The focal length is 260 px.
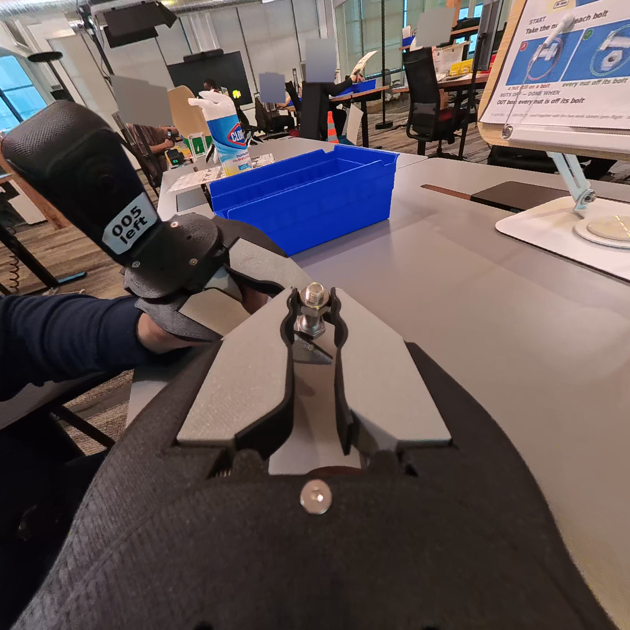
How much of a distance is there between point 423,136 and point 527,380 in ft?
9.984

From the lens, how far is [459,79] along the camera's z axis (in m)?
2.155

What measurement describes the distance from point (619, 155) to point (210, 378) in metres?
0.372

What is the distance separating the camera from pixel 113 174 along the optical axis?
0.142 metres

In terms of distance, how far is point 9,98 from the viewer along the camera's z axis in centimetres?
461.5

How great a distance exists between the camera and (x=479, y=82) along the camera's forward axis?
6.710 feet

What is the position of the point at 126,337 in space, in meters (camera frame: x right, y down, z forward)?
(-0.205, 0.024, 0.288)

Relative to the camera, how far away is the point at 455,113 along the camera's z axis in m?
2.284

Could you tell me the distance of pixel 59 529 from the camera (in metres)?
0.250

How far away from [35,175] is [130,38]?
170.0cm

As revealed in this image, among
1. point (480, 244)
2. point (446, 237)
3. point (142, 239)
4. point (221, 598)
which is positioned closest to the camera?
point (221, 598)

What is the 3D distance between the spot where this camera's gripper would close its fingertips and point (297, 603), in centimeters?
12.8

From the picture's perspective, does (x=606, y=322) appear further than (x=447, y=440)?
Yes

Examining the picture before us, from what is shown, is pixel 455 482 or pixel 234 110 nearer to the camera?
pixel 455 482

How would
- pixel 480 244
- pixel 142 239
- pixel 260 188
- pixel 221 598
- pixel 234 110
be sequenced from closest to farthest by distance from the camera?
pixel 221 598 → pixel 142 239 → pixel 480 244 → pixel 260 188 → pixel 234 110

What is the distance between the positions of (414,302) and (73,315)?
1.248 ft

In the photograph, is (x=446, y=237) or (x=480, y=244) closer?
(x=480, y=244)

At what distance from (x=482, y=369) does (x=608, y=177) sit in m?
2.914

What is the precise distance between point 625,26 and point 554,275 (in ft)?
0.689

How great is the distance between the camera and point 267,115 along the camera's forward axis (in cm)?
475.8

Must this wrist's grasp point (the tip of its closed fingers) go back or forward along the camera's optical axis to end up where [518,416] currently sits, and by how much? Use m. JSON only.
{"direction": "forward", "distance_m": 0.040}

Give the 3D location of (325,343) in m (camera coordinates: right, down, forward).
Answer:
(0.012, 0.030, 0.280)

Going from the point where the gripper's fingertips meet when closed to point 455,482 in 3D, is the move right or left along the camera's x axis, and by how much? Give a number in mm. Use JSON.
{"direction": "right", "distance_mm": 30}

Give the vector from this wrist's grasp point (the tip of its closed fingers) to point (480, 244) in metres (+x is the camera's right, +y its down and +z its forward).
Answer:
(0.231, -0.083, 0.215)

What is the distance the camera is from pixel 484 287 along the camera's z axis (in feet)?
0.990

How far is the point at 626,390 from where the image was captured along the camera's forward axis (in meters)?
0.192

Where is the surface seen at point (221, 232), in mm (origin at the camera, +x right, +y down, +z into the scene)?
(-69, -61, 196)
